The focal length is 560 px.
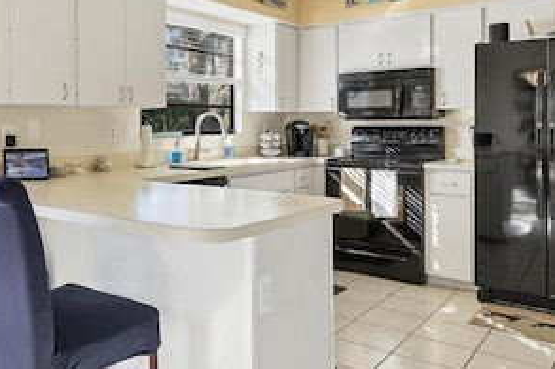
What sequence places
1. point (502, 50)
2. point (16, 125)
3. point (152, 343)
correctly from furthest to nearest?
point (502, 50)
point (16, 125)
point (152, 343)

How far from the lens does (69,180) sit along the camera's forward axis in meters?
2.99

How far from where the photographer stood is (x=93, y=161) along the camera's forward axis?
3616mm

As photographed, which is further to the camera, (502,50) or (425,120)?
(425,120)

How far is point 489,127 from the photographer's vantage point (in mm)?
4241

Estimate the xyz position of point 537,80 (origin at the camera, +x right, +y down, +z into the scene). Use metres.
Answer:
(1.63, -0.70, 4.04)

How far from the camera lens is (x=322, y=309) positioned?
7.80ft

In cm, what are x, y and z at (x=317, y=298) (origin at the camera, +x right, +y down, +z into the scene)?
(13, 44, 233)

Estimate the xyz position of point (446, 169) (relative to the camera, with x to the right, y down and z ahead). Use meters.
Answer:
(1.21, -0.13, 4.56)

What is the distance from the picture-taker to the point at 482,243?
4.38 meters

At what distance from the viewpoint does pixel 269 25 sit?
514 centimetres

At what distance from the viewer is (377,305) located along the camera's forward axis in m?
4.18

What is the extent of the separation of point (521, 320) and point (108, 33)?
3208 millimetres

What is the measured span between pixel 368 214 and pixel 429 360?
5.53ft

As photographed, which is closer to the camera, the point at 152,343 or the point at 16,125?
the point at 152,343

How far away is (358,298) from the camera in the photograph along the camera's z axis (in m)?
4.32

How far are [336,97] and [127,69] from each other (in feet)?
7.80

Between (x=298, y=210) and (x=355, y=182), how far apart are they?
9.48ft

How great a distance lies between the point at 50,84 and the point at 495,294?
11.0 ft

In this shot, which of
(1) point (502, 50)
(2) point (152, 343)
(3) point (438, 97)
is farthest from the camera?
(3) point (438, 97)

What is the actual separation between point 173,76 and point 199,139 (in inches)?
22.6

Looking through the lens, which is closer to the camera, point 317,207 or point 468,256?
point 317,207

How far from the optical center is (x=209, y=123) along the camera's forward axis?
4.95 metres
